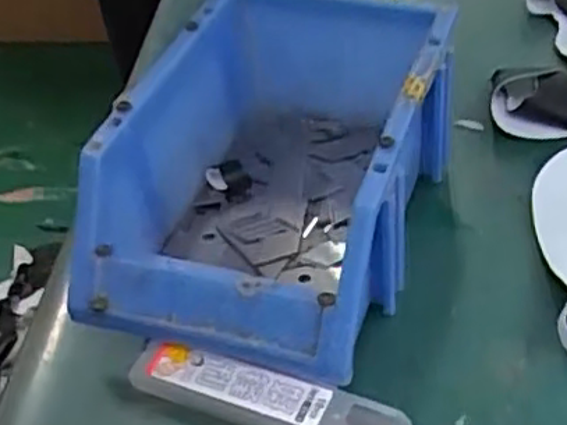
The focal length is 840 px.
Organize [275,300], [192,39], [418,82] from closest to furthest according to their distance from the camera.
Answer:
[275,300] < [418,82] < [192,39]

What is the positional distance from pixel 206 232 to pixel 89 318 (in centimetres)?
7.6

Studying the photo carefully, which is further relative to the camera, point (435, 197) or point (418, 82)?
point (435, 197)

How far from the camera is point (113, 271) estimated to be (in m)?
0.34

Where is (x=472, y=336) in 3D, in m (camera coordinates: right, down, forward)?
(0.079, 0.052, 0.343)

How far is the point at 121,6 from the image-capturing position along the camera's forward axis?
105.6 centimetres

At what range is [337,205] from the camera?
0.40 meters

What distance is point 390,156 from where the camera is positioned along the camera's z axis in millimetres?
321

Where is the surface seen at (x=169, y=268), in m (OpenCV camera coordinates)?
(-0.044, 0.022, 0.333)

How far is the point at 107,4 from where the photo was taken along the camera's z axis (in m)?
1.07

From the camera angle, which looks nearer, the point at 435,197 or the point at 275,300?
the point at 275,300

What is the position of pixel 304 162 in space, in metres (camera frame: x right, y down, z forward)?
(0.011, -0.026, 0.431)

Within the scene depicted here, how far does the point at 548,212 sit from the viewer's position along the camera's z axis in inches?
15.05

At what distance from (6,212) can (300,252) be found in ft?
4.09

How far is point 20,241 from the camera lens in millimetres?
1446

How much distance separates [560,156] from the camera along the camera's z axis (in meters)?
0.41

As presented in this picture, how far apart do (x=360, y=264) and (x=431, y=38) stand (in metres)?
0.12

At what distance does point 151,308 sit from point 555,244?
179 mm

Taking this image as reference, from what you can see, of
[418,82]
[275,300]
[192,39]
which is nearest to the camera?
[275,300]

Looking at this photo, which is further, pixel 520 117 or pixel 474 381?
pixel 520 117

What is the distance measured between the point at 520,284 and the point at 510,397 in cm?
5.8

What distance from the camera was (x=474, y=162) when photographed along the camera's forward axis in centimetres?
43.0
